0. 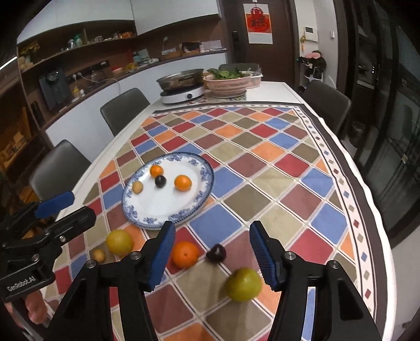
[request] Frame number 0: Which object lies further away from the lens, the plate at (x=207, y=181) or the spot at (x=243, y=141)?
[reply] spot at (x=243, y=141)
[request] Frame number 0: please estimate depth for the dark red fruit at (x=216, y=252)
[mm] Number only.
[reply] 216
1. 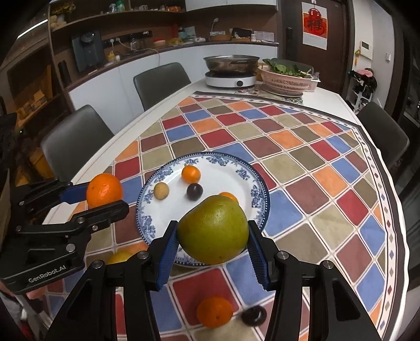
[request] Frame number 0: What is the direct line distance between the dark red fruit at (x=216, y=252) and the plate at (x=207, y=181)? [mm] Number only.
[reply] 154
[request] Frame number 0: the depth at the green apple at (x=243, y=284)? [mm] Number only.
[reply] 160
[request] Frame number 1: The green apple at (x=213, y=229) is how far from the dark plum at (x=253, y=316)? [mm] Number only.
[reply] 135
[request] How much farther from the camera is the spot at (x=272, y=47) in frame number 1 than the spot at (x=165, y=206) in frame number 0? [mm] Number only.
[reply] 864
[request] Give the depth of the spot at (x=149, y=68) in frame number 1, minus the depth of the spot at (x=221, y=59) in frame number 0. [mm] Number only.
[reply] -490
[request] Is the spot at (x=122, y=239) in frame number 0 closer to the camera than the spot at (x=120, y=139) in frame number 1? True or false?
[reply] true
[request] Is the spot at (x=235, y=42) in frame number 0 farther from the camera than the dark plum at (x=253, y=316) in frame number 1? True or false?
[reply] true
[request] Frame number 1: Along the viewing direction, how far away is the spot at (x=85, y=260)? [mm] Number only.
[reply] 196
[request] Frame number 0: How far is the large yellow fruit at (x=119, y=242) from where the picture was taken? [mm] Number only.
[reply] 227
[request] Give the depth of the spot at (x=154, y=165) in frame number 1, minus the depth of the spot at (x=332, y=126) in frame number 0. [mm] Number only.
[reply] -138
